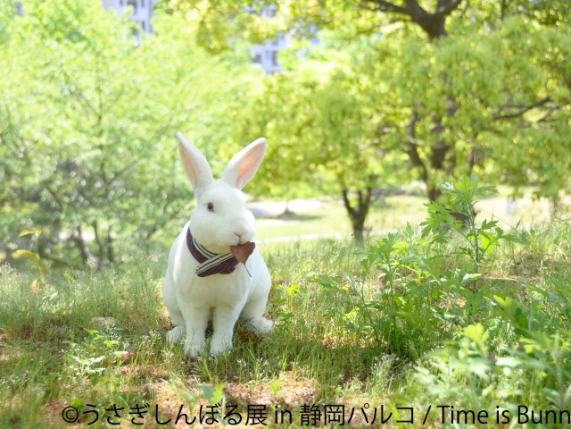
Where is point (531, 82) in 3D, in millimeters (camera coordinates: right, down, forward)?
(3130, -1675, 7548)

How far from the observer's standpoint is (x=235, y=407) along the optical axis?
2.38m

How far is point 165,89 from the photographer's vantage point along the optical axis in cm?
1037

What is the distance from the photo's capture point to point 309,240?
5890 millimetres

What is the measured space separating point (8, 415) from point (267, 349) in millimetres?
1184

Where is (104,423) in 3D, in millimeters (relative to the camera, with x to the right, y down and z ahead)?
(-681, 786, 2237)

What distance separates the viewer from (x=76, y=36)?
39.3ft

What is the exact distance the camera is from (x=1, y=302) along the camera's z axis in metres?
3.66

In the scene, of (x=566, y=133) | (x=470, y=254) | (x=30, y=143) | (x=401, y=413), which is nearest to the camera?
(x=401, y=413)

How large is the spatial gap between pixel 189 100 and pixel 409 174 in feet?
14.3

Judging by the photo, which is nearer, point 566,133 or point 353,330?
point 353,330

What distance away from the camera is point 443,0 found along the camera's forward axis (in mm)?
8951

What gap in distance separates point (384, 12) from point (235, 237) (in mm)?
7387

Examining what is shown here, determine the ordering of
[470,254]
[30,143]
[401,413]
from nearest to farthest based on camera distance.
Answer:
[401,413]
[470,254]
[30,143]

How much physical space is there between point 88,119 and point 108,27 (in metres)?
2.44

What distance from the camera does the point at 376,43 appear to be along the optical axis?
10.1m

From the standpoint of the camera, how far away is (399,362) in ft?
9.06

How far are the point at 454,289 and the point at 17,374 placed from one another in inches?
79.8

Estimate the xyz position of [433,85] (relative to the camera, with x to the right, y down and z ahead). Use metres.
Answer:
(1.95, -1.70, 7.83)

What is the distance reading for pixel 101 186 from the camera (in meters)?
9.23

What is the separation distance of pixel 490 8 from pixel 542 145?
3.07m

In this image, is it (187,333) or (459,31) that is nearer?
(187,333)

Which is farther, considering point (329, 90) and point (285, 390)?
point (329, 90)
